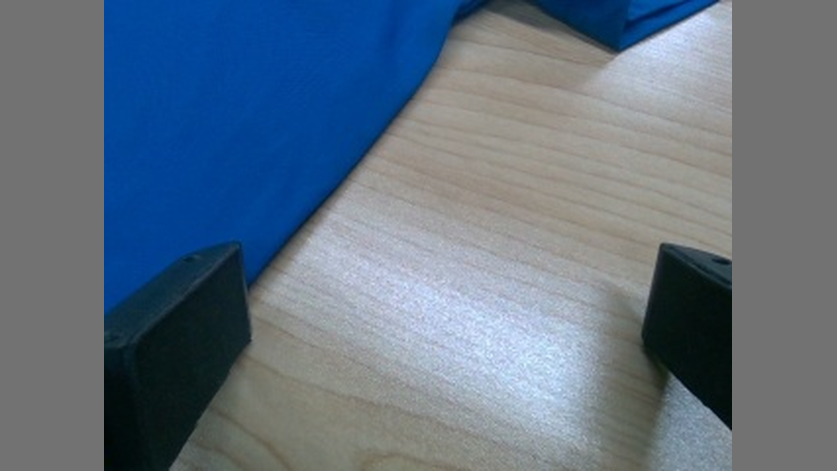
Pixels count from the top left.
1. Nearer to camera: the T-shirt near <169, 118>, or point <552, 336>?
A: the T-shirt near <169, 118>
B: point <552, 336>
B
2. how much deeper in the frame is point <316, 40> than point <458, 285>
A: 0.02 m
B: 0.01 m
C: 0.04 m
C
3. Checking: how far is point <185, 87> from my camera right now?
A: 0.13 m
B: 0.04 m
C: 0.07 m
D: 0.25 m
A
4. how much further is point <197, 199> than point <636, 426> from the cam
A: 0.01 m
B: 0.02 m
B
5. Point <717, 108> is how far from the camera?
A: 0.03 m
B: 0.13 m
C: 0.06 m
B
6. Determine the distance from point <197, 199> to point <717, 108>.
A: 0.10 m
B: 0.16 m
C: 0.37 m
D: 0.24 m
B
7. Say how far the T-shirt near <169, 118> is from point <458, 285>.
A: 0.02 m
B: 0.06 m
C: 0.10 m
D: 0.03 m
C
